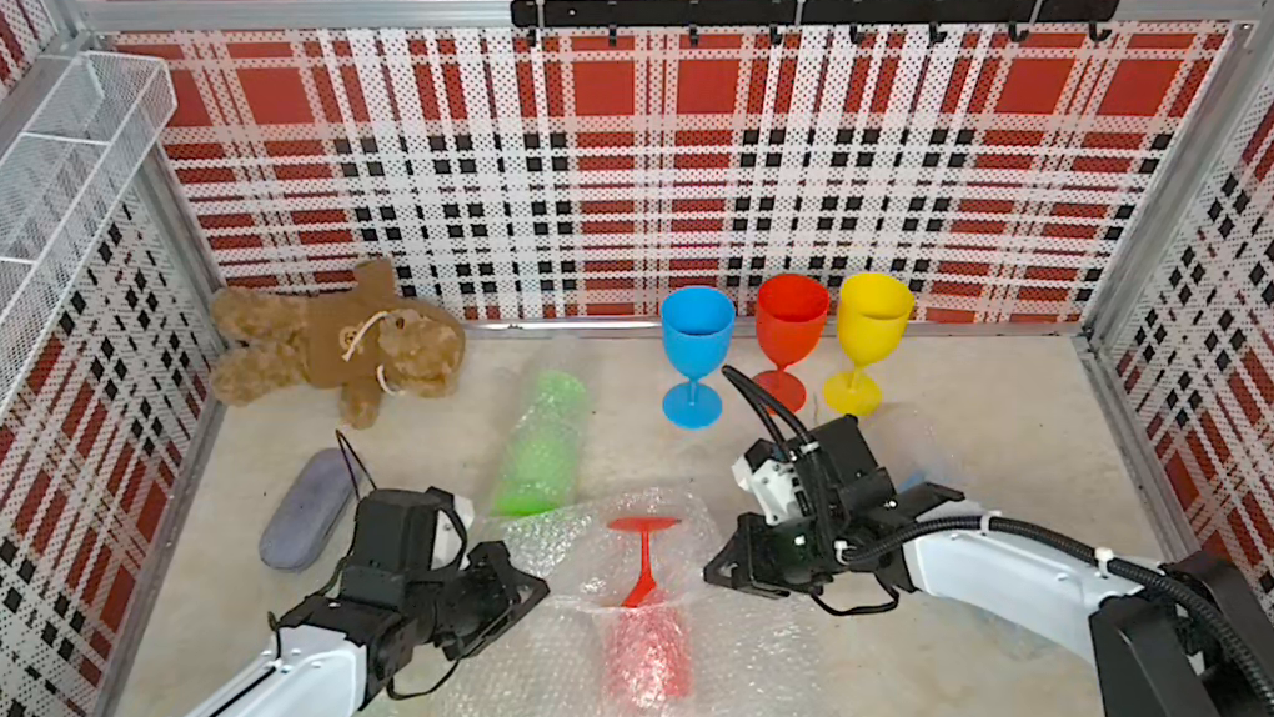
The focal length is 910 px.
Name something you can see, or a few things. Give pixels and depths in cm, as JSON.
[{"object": "blue wine glass", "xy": [692, 405], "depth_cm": 114.6}, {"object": "wrapped yellow glass", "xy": [868, 335], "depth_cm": 105.3}]
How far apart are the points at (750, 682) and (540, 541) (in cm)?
24.6
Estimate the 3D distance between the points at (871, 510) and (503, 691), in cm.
39.6
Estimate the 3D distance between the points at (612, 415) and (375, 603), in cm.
50.7
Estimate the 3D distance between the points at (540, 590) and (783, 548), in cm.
23.4
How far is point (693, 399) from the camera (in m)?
1.143
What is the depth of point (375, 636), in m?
0.633
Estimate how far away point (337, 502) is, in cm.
103.1
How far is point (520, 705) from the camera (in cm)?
86.3
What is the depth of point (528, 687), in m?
0.874
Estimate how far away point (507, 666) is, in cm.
88.6
